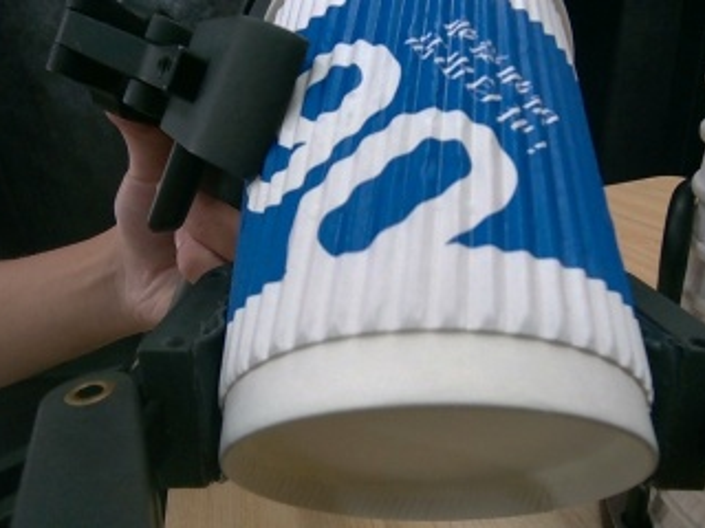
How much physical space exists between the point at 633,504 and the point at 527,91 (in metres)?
0.162

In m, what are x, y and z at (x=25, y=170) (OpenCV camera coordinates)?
(-0.702, -0.202, 1.052)

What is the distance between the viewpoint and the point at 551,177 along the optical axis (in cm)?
6.3

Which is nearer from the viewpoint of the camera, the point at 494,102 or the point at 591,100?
the point at 494,102

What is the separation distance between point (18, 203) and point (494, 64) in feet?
4.120

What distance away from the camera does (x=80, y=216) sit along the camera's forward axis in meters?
1.116

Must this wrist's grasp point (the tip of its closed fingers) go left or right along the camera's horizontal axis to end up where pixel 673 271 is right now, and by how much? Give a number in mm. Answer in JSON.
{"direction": "right", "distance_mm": 76}

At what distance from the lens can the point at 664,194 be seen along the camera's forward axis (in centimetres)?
52.7

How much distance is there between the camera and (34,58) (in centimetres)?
98.3

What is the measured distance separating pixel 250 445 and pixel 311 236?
0.091 ft

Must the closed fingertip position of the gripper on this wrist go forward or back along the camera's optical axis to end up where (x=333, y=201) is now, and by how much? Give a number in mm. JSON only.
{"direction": "back", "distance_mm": 49}

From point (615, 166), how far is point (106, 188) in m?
1.381

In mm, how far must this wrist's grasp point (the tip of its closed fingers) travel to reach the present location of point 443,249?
56

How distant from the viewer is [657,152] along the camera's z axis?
1395 millimetres

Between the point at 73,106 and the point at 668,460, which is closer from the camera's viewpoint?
the point at 668,460

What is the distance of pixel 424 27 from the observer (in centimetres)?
7.3

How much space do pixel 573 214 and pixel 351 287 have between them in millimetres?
31

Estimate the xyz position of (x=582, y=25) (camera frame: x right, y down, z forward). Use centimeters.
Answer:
(60.3, -62.6, 122.0)

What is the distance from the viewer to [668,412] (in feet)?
0.223

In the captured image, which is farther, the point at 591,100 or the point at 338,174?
the point at 591,100

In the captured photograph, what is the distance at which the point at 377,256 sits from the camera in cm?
5.7

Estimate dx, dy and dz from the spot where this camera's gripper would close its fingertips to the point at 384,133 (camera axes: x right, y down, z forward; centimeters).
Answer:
(-0.9, -2.4, -4.7)

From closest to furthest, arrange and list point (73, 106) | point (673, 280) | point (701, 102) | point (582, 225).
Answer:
1. point (582, 225)
2. point (673, 280)
3. point (73, 106)
4. point (701, 102)

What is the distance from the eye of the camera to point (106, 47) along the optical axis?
10.1 cm

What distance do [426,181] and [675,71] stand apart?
5.318ft

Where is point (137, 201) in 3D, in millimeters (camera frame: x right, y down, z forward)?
(-89, -26, 202)

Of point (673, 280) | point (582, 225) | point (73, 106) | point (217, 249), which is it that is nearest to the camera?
point (582, 225)
